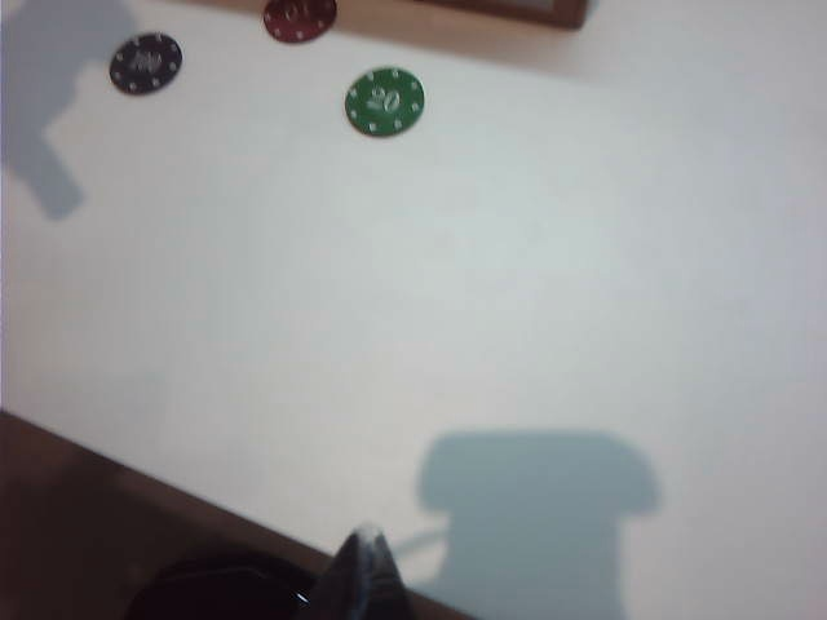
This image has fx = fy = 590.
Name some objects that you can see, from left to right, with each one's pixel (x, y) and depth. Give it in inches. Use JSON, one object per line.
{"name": "black poker chip", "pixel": [145, 63], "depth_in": 12.1}
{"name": "black object", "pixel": [246, 587], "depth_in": 8.8}
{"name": "green poker chip", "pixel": [384, 102], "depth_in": 11.2}

